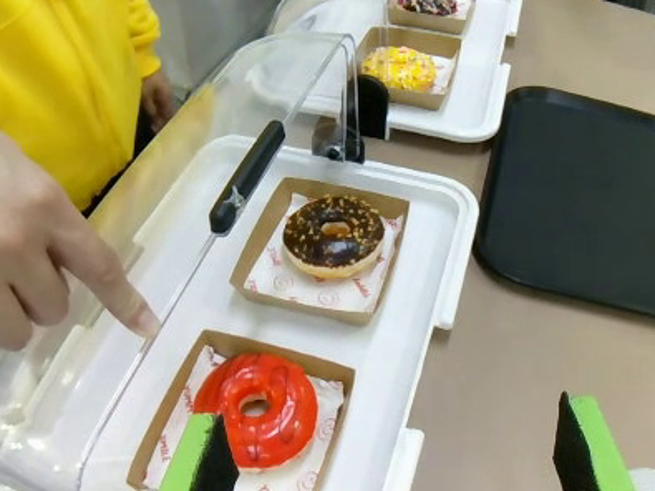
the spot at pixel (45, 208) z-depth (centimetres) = 24.5
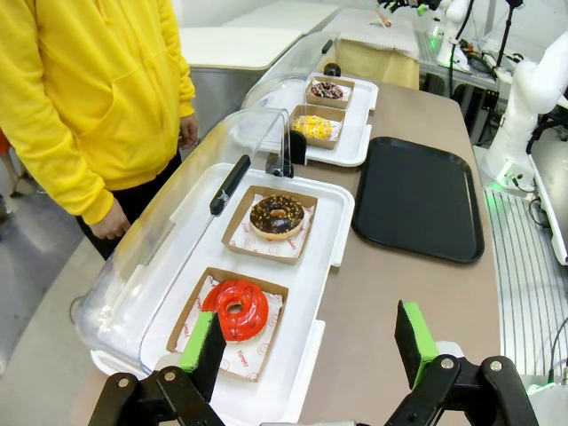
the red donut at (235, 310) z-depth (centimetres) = 44.2
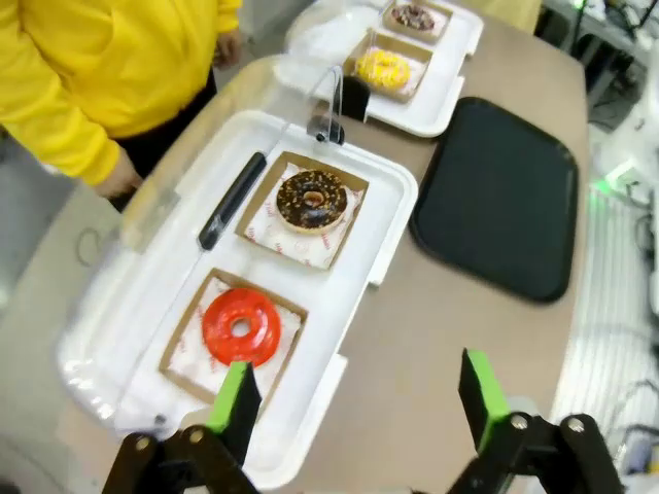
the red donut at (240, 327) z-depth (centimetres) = 42.4
